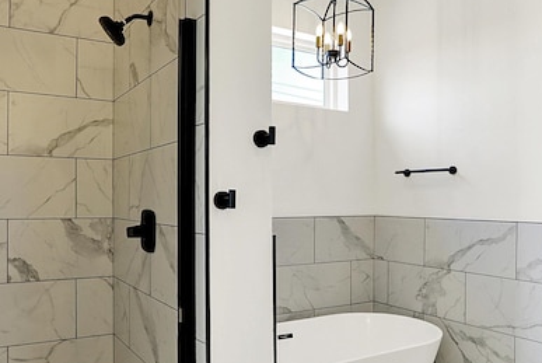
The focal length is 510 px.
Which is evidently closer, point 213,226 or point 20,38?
point 213,226

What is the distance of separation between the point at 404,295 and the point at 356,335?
42 centimetres

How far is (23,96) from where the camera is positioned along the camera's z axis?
232 centimetres

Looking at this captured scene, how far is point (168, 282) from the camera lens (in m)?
1.77

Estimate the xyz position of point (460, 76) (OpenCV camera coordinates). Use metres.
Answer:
(1.10, -0.61, 2.97)

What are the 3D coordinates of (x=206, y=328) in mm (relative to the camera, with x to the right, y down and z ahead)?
(-196, 446, 1524)

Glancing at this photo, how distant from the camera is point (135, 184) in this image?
7.10 feet

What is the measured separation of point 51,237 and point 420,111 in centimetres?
227

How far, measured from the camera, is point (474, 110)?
288 centimetres

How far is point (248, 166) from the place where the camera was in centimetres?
160

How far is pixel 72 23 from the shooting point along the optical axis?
2.43m

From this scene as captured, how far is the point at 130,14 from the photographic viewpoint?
7.57 feet

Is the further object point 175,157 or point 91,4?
point 91,4

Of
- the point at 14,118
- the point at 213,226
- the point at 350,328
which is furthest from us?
the point at 350,328

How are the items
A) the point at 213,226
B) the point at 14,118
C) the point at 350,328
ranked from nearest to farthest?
the point at 213,226
the point at 14,118
the point at 350,328

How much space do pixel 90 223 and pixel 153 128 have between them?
760mm

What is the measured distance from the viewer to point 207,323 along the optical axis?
1.52 m

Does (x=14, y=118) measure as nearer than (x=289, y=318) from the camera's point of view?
Yes

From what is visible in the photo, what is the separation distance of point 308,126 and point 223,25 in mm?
1744

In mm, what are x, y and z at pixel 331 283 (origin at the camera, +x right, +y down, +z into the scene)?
(388, 662, 3260)

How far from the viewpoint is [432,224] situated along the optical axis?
3.08 meters

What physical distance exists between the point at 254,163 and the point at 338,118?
74.2 inches

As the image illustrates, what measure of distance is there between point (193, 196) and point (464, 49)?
2.08 metres
